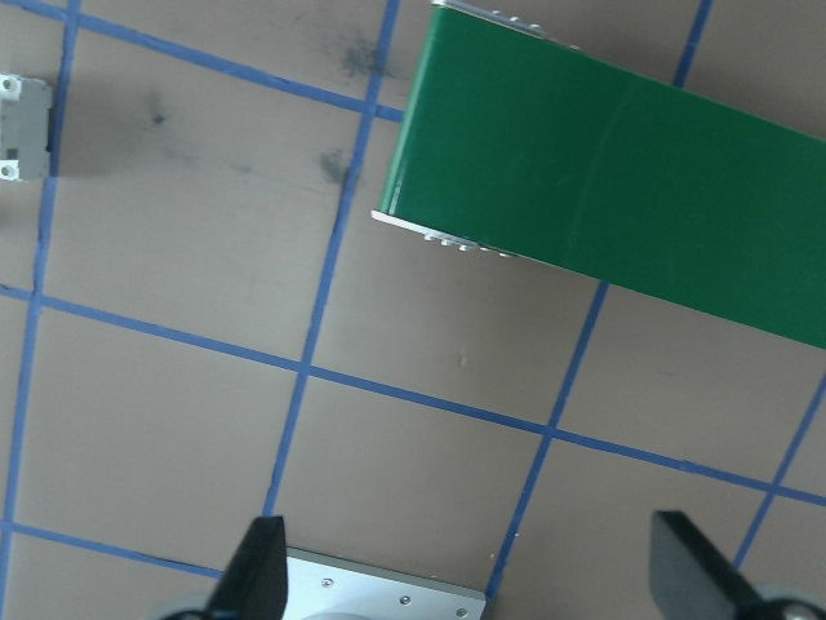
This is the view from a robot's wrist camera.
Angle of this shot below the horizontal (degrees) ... 75°
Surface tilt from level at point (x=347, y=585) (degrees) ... 1°
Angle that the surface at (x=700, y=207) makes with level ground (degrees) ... 1°
